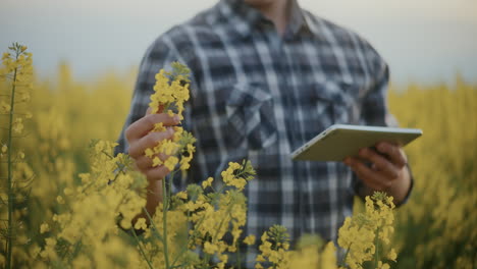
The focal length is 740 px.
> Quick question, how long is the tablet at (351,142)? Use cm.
about 24.2 cm
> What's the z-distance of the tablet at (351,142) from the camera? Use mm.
about 1406 mm
